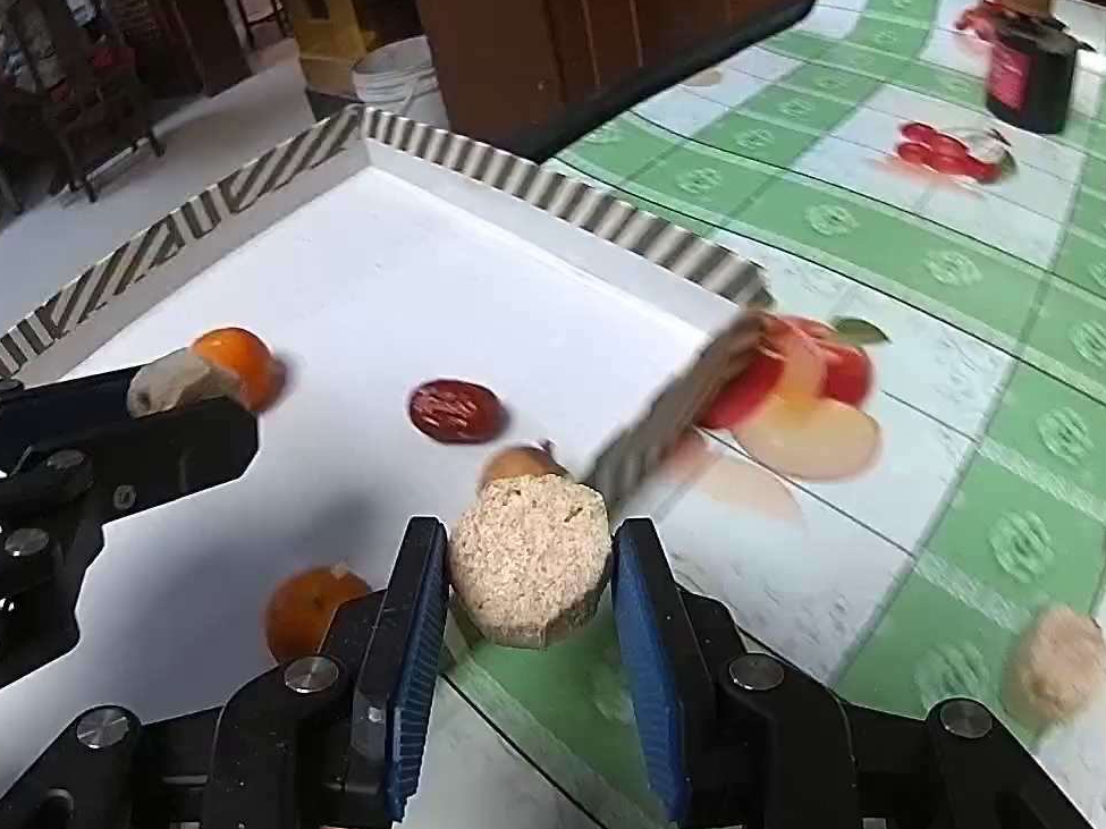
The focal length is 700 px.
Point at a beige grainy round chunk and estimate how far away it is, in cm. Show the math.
Pixel: (533, 542)
Opposite edges: (529, 475), (529, 646)
Size in the image = 646 - 475 = 171 px
Real size: about 2.9 cm
Depth = focal length * real size / size in the image = 700 * 2.9 / 171 = 11.9 cm
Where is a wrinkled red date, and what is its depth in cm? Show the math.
Pixel: (452, 409)
Opposite edges: (407, 408), (503, 412)
Size in the image = sqrt((503 - 407)^2 + (412 - 408)^2) = 96 px
Real size: about 3.0 cm
Depth = focal length * real size / size in the image = 700 * 3.0 / 96 = 21.9 cm
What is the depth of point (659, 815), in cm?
13.3
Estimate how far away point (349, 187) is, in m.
0.332
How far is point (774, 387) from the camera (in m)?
0.218
